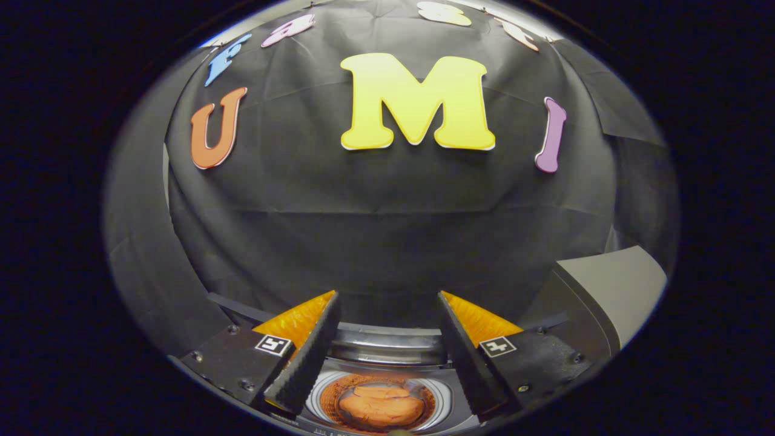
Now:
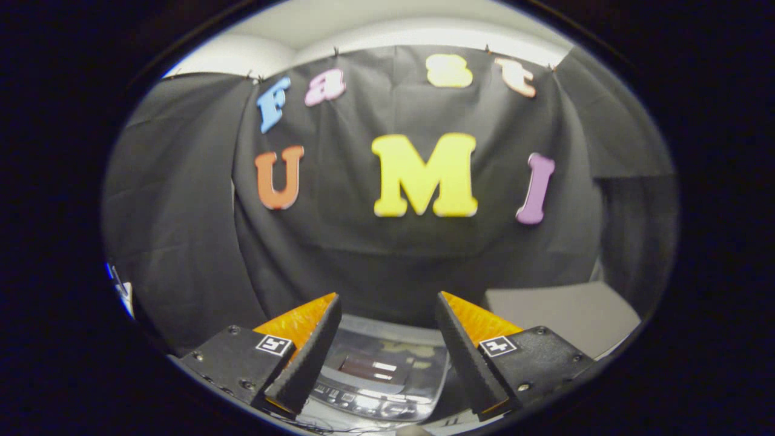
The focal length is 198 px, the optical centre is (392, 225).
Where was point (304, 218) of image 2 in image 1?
[243, 175]
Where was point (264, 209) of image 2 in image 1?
[197, 172]
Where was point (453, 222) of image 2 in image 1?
[458, 165]
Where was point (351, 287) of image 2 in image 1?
[317, 266]
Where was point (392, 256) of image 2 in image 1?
[371, 217]
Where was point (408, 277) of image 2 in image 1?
[398, 249]
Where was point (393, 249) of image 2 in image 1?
[374, 207]
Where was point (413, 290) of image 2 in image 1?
[406, 267]
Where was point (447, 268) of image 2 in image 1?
[453, 232]
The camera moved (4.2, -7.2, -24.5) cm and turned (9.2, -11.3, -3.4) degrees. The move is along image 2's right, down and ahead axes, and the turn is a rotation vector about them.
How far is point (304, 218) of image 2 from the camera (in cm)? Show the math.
Same point in image 1: (243, 175)
Lens distortion: too large to triangulate
Estimated depth: about 73.0 cm
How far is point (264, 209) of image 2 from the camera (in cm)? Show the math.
Same point in image 1: (197, 172)
Lens distortion: too large to triangulate
Estimated depth: about 77.0 cm
